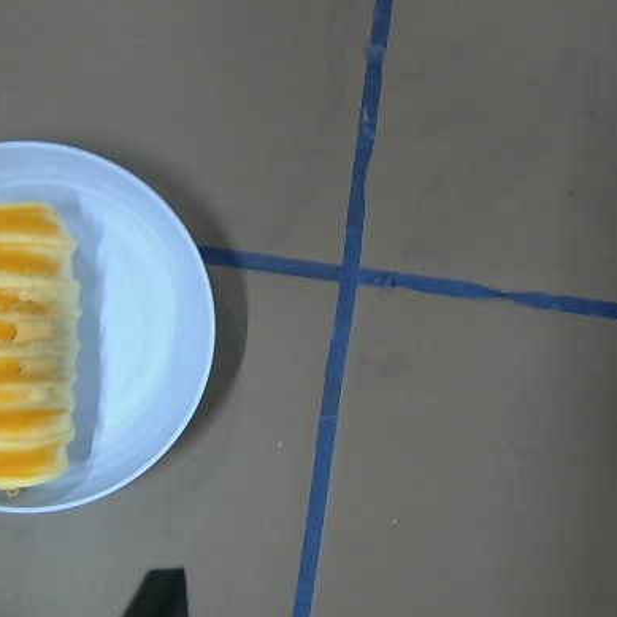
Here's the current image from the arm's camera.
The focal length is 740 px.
Your fingertips get to the bread if you move the hand 186 mm to the left, 34 mm up and 220 mm forward.
